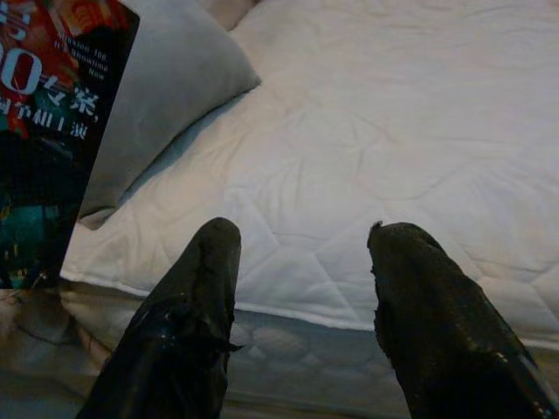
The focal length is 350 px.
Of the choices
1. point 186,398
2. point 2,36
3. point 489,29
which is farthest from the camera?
point 489,29

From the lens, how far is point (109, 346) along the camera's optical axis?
52.2cm

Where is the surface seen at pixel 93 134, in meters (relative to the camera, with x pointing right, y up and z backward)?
(-0.125, 0.047, -0.234)

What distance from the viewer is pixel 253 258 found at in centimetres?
37.8

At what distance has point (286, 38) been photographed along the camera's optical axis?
0.816 m

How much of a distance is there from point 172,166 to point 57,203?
268 mm

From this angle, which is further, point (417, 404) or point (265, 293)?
point (265, 293)

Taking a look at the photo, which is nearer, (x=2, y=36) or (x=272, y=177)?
(x=2, y=36)

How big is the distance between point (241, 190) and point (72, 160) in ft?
0.708

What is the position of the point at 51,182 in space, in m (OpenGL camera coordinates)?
(-0.147, 0.015, -0.225)

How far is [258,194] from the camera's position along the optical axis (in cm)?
41.5

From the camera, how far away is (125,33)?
0.232 m

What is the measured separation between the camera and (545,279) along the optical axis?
306 mm

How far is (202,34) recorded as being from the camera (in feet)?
1.749

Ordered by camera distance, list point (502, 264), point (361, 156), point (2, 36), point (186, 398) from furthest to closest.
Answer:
point (361, 156), point (502, 264), point (2, 36), point (186, 398)

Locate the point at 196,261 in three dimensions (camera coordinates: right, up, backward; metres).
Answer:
(-0.018, -0.012, -0.076)

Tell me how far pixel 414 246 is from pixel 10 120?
22.8 centimetres

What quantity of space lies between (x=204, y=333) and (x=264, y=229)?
0.324 metres

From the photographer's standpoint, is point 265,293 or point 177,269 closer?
point 177,269

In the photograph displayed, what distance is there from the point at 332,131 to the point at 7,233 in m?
0.373

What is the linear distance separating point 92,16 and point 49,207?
12.4cm

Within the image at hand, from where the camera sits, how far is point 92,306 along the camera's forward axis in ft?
1.519

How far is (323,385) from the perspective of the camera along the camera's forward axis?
444 millimetres
